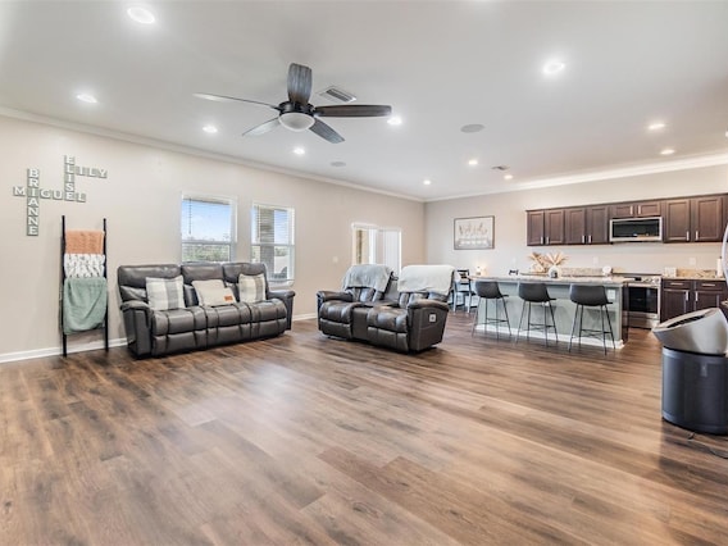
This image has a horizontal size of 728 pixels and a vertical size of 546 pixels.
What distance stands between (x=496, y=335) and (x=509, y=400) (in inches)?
111

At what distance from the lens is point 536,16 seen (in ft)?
8.65

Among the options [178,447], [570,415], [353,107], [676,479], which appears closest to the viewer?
[676,479]

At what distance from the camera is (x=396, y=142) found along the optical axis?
554 cm

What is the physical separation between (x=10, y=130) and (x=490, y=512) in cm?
604

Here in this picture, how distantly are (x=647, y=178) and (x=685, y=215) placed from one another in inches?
36.6

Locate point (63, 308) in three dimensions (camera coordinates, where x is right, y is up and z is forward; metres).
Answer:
(-3.67, -0.43, 4.61)

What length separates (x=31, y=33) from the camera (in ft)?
9.55

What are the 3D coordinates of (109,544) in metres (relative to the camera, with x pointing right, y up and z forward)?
(-1.04, -1.10, 1.54)

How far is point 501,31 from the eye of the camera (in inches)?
111

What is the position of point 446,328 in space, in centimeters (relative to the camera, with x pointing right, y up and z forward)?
(140, -94, 634)

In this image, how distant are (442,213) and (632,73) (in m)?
6.65

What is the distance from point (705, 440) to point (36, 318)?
21.5 ft

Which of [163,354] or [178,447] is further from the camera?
[163,354]

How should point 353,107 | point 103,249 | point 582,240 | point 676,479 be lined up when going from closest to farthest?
point 676,479 → point 353,107 → point 103,249 → point 582,240

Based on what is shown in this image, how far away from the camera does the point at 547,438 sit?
7.95 ft

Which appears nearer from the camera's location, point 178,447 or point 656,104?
point 178,447

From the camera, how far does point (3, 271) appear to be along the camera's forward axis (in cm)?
434

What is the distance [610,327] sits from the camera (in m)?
5.01

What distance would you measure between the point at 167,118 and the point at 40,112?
140cm

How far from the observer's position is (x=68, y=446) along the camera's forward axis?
2.35m

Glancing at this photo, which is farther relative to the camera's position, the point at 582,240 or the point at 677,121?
the point at 582,240

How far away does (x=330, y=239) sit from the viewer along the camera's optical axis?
25.9 ft
